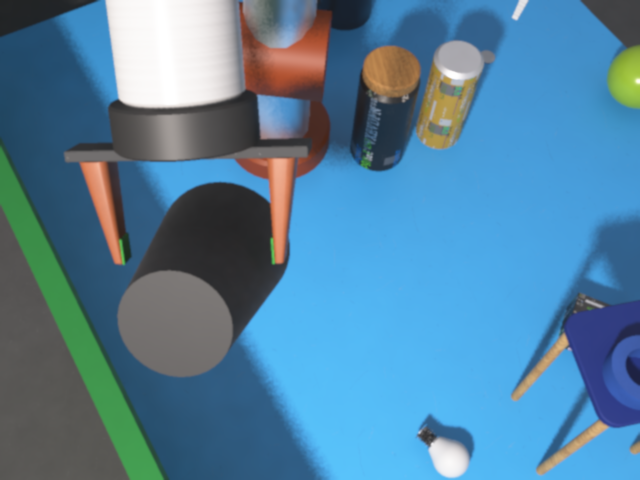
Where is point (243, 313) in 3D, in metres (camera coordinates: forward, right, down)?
(0.407, -0.040, 0.038)

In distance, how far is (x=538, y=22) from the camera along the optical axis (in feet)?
3.40

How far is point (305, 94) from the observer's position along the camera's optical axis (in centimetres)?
77.9

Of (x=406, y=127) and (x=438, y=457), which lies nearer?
(x=438, y=457)

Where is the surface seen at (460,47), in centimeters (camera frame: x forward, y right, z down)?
(83.0, 14.9, -20.4)

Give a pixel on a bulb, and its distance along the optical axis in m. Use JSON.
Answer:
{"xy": [445, 453], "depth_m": 0.726}

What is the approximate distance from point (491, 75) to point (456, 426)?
0.45 meters

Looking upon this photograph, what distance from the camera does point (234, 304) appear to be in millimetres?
396

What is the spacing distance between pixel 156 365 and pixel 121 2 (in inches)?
7.08

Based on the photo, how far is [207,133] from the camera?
38.3 cm

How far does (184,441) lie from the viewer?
2.470 feet

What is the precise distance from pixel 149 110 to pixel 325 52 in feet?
1.29

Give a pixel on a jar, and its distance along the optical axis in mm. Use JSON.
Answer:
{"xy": [384, 107], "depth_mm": 801}

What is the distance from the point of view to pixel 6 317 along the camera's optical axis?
1.81 meters

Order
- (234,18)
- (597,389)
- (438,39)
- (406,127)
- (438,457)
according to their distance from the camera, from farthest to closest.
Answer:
1. (438,39)
2. (406,127)
3. (438,457)
4. (597,389)
5. (234,18)

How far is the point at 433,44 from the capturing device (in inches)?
39.70

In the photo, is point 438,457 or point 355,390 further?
point 355,390

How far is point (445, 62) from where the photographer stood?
0.82 metres

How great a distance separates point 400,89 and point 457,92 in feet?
0.28
